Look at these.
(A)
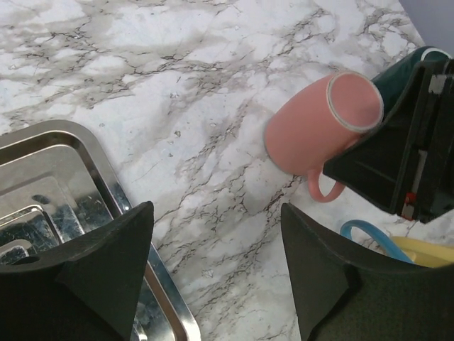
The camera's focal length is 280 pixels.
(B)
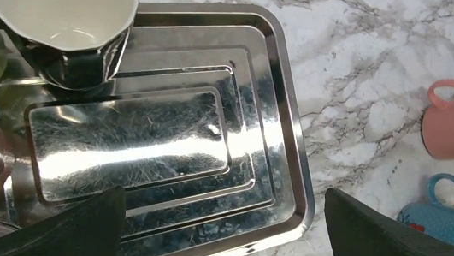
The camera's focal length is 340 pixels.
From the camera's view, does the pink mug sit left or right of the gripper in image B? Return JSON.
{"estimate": "right"}
